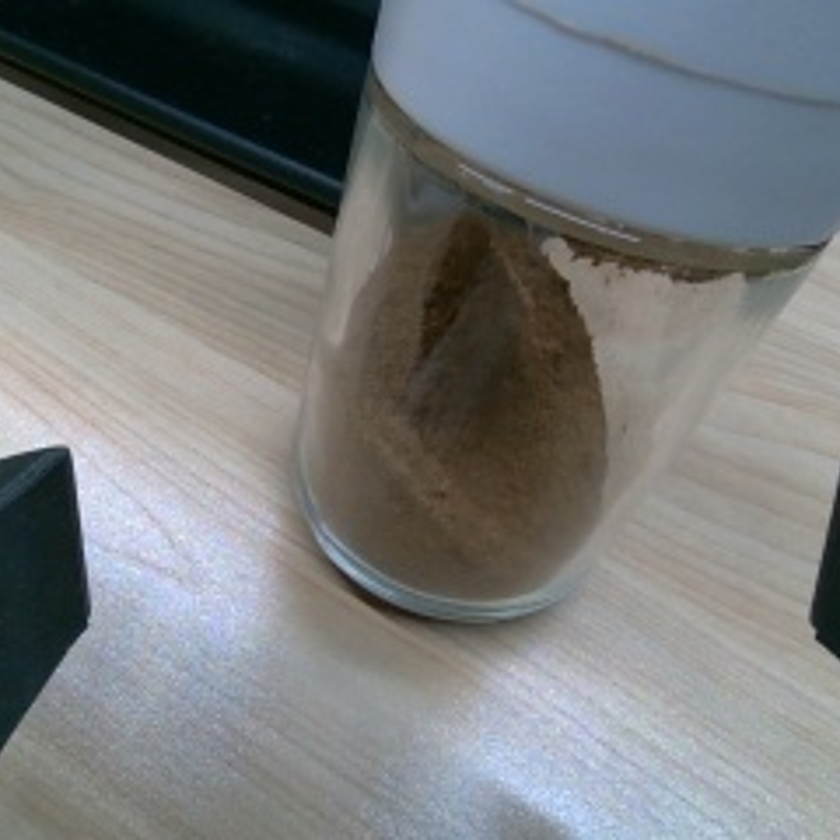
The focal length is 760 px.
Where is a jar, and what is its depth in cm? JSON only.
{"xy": [579, 236], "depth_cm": 7.5}
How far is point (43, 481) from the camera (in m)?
0.080
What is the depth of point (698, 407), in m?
0.101
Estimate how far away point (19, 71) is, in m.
0.236
